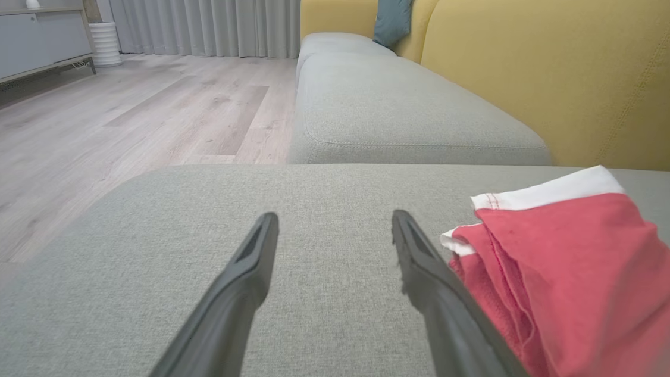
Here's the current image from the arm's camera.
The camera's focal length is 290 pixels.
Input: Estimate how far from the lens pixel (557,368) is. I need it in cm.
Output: 13.8cm
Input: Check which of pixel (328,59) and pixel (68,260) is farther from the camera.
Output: pixel (328,59)
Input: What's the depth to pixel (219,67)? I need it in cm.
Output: 282.1cm
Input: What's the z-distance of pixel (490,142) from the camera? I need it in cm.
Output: 59.6cm
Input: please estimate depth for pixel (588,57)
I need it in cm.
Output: 58.2cm
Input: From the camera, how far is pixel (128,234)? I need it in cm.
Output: 26.6cm
